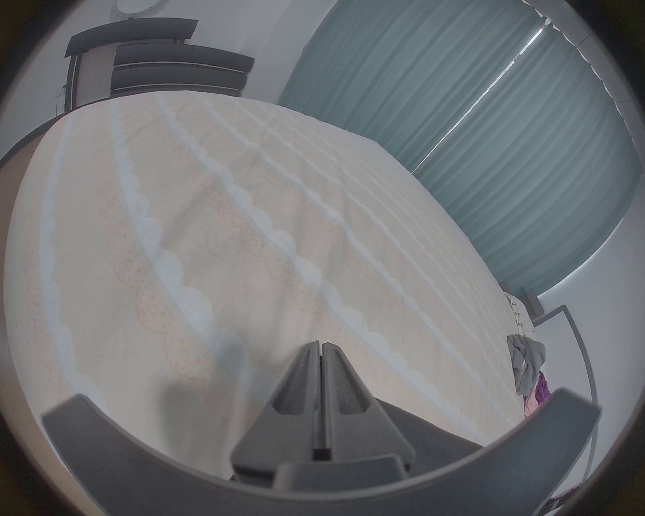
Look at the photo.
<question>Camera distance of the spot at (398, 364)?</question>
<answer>around 0.127 m</answer>
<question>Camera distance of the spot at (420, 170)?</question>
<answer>around 1.213 m</answer>
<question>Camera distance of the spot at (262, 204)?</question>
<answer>around 0.145 m</answer>
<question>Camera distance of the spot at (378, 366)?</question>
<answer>around 0.117 m</answer>
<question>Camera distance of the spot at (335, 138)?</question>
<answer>around 0.455 m</answer>
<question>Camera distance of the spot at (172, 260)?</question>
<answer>around 0.083 m</answer>
